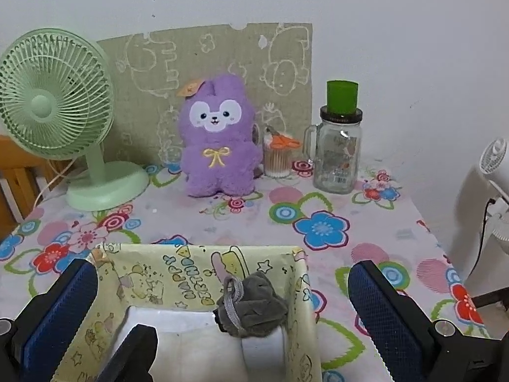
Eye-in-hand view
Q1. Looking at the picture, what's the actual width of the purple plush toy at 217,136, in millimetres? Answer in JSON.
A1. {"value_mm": 132}

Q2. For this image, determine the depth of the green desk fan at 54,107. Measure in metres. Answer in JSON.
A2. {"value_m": 0.386}

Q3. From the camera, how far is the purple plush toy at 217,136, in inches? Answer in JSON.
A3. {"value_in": 20.0}

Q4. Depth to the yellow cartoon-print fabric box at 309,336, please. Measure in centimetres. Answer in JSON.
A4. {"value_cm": 17.6}

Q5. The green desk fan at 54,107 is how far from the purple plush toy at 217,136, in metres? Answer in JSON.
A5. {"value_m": 0.266}

